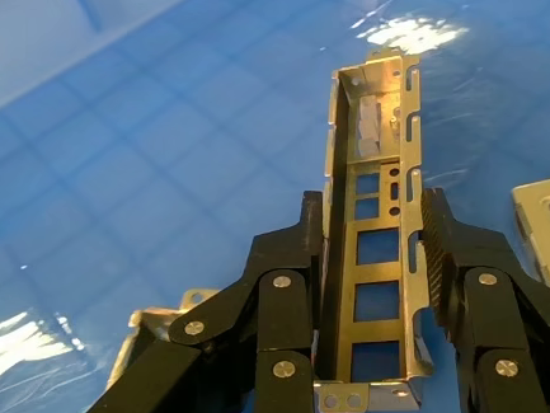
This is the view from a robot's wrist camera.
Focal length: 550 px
- Need depth of the spot at pixel column 57, row 348 from the camera.
- 20.0cm
- Tell me the distance from the viewpoint to the spot at pixel column 374, row 325.
- 16.5cm
- I want the one farther from the camera, the spot at pixel column 367, row 226 or the spot at pixel column 407, row 26.
- the spot at pixel column 407, row 26
- For this image, determine the depth of the spot at pixel column 46, row 169.
- 25.6cm
- Work out how far the spot at pixel column 56, row 197 is from the camera's viewpoint.
- 24.5cm
- How far off is the spot at pixel column 46, row 169 from the spot at pixel column 56, row 197?
- 1.9cm
- quick q: the spot at pixel column 353, row 319 under 9.4cm from the cam?
- no
- how far is it the spot at pixel column 367, row 226 to the spot at pixel column 353, row 319
- 3.5cm
